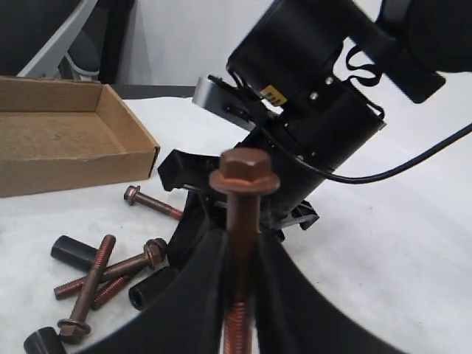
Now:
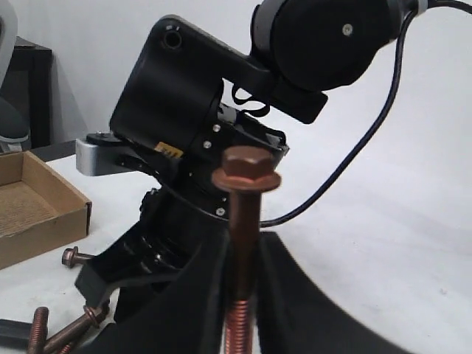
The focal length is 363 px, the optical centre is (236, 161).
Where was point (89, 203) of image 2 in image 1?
[157, 148]
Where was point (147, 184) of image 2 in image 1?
[208, 144]
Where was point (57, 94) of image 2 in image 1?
[130, 38]
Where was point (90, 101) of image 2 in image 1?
[160, 51]
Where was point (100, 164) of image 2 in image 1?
moved
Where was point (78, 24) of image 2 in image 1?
out of view
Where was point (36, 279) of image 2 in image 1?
[98, 206]
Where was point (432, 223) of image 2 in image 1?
out of view
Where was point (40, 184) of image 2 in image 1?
[113, 119]
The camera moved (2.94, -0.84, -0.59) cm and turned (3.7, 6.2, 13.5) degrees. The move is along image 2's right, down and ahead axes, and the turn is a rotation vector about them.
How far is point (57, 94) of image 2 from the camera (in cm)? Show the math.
In image 1: (130, 38)
Lens distortion: small
Corrected for the turn = (130, 38) rotated by (-3.7, -6.2, -13.5) degrees = (64, 92)
Shift in x = 64 - 57 = 7 px, too small to triangulate
Depth ≈ 135.0 cm
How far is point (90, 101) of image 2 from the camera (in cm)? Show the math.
In image 1: (160, 51)
Lens distortion: small
Corrected for the turn = (160, 51) rotated by (-3.7, -6.2, -13.5) degrees = (98, 98)
Shift in x = 98 - 90 = 8 px, too small to triangulate
Depth ≈ 124.5 cm
